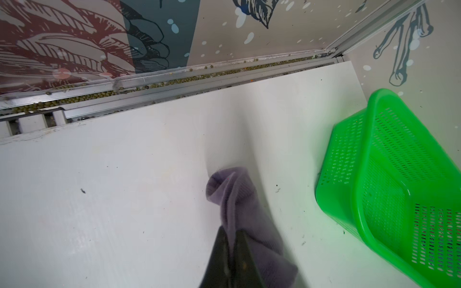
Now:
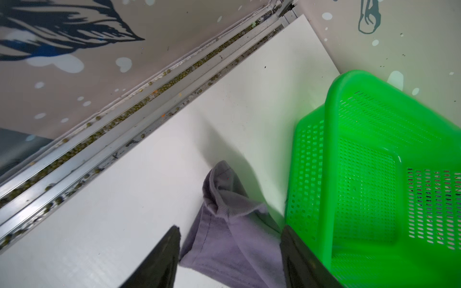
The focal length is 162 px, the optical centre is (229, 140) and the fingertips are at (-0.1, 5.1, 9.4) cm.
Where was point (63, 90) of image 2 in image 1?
[223, 34]
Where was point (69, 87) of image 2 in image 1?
[226, 34]
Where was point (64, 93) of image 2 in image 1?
[222, 36]
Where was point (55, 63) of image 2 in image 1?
[239, 16]
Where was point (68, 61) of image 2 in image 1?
[242, 18]
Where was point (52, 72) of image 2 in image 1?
[233, 20]
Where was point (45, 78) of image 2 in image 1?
[229, 21]
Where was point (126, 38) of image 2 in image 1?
[264, 22]
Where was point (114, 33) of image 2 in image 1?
[264, 16]
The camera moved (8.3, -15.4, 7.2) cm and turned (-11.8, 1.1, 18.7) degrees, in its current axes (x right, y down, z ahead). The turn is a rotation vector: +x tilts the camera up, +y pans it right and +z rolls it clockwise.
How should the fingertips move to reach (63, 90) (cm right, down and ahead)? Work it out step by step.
Match in image 1: (223, 34)
Lens distortion: small
Without the rotation = (223, 34) rotated by (11.8, -1.1, -18.7) degrees = (173, -12)
Shift in x = 173 - 63 = 110 px
Pixels from centre = 173 - 229 = -56 px
Depth = (focal length * move right - pixels from centre * move ahead) / shift = (162 * 8.3 - (-56) * 7.2) / 110 = (1344.6 - (-403.2)) / 110 = 1747.8 / 110 = 15.9 cm
Right of the camera ~ -16.3 cm
Down from the camera ~ -4.6 cm
Offset = (right, down, depth) - fingertips = (-16.3, -4.6, 15.9) - (-0.1, 5.1, 9.4) = (-16.2, -9.7, 6.5) cm
Would closing now pinch that exact spot? no
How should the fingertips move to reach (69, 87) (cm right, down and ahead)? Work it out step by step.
Match in image 1: (226, 34)
Lens distortion: small
Without the rotation = (226, 34) rotated by (11.8, -1.1, -18.7) degrees = (176, -13)
Shift in x = 176 - 69 = 107 px
Pixels from centre = 176 - 229 = -53 px
Depth = (focal length * move right - pixels from centre * move ahead) / shift = (162 * 8.3 - (-53) * 7.2) / 107 = (1344.6 - (-381.6)) / 107 = 1726.2 / 107 = 16.1 cm
Right of the camera ~ -16.0 cm
Down from the camera ~ -4.9 cm
Offset = (right, down, depth) - fingertips = (-16.0, -4.9, 16.1) - (-0.1, 5.1, 9.4) = (-15.9, -10.0, 6.7) cm
Would closing now pinch that exact spot? no
